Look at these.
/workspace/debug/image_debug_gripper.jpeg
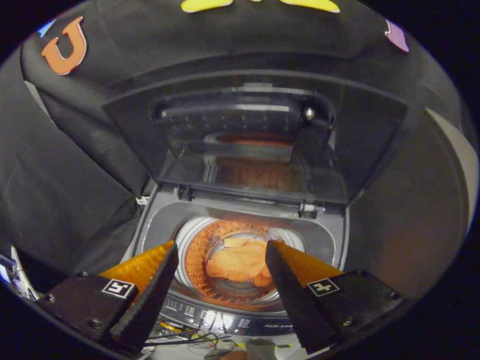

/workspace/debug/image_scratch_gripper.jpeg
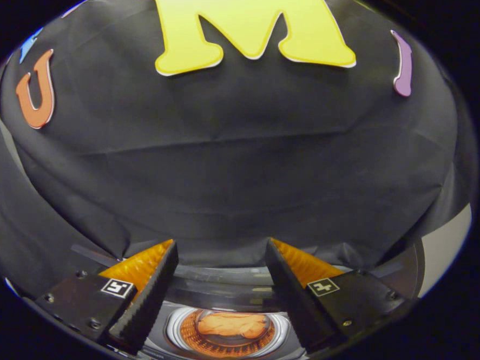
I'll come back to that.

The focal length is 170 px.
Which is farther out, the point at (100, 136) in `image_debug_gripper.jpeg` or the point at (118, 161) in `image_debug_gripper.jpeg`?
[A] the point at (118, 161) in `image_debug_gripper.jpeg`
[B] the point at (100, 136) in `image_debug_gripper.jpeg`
A
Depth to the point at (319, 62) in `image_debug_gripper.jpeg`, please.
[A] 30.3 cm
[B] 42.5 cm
A
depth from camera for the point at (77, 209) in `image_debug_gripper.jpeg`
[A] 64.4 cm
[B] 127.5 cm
A
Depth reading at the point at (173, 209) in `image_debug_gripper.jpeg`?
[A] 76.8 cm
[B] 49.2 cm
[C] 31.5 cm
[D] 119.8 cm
C
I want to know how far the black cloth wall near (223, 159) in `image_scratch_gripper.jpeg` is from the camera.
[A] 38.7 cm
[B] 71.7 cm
A
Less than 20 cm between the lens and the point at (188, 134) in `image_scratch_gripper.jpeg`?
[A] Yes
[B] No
B
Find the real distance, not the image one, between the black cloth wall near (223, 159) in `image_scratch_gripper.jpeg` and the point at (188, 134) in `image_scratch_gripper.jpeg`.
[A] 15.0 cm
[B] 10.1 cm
B
